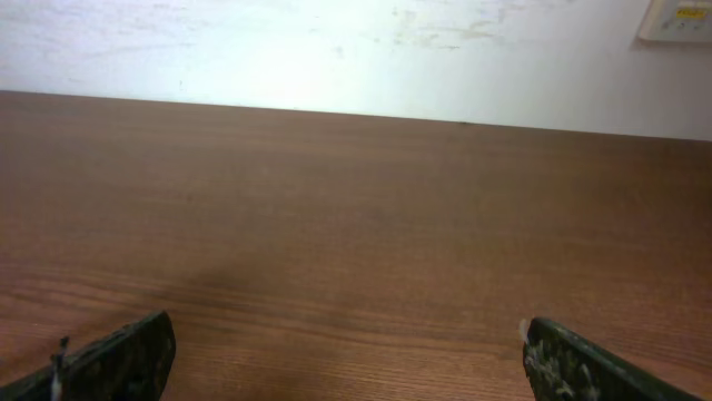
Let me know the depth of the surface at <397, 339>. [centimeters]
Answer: Approximately 26.1 cm.
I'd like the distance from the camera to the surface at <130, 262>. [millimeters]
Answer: Approximately 312 mm.
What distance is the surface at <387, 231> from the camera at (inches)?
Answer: Approximately 14.2 in.
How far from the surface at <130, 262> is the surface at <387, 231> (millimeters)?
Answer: Approximately 235 mm.
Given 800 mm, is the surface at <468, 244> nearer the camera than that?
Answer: Yes.
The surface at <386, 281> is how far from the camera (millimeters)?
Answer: Approximately 307 mm.
